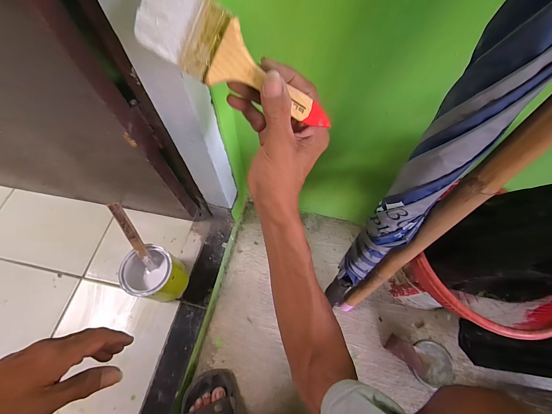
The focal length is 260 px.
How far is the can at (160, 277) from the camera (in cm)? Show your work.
Endpoints: (118, 273), (189, 274)
Physical span ≈ 15.7 cm
Apparent span = √((189 - 118)² + (274 - 273)²) = 71 px
Distance = focal length × physical span / apparent span = 260 × 15.7 / 71 = 57.5 cm
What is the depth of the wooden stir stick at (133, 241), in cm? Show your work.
Endpoints: (113, 203), (153, 270)
Physical span ≈ 15.7 cm
Apparent span = √((153 - 113)² + (270 - 203)²) = 78 px
Distance = focal length × physical span / apparent span = 260 × 15.7 / 78 = 52.3 cm
